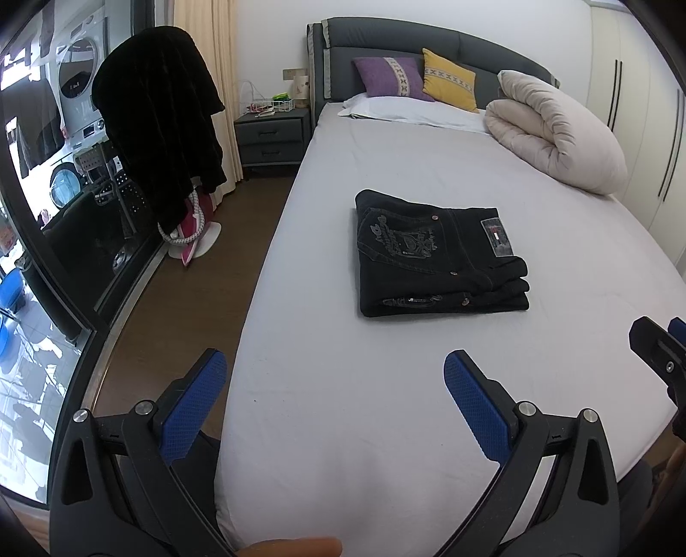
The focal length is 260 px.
If I'm looking through this camera, how far away is pixel [119, 256]? Roughly 1084 millimeters.
What's the z-distance of pixel [261, 404] from the camera? I'd estimate 235 millimeters.
Pixel [321, 346] — depth? 285 millimeters, roughly.
